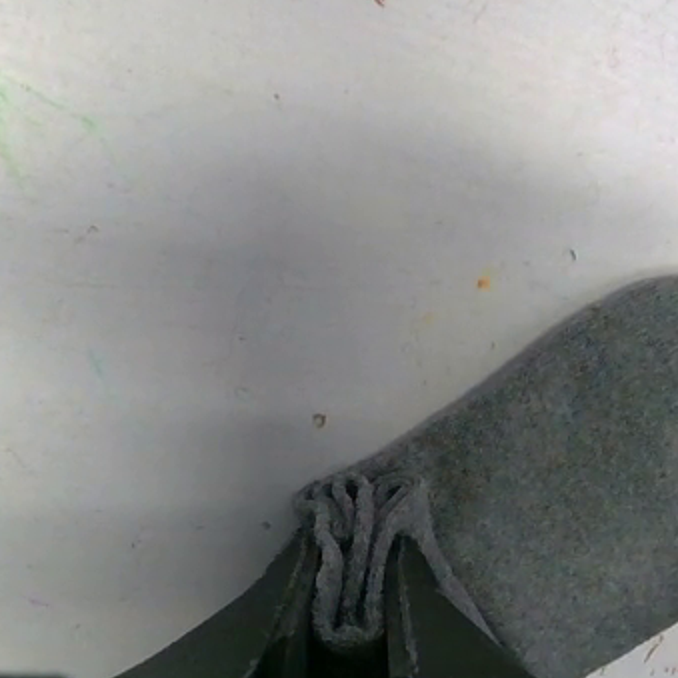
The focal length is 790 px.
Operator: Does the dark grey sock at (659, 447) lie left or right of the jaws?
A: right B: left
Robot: A
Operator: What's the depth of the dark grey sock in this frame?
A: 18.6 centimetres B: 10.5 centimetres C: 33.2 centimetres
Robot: A
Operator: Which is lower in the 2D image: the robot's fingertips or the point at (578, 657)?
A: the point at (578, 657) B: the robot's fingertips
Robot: A
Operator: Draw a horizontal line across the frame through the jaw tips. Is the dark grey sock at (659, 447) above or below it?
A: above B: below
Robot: A
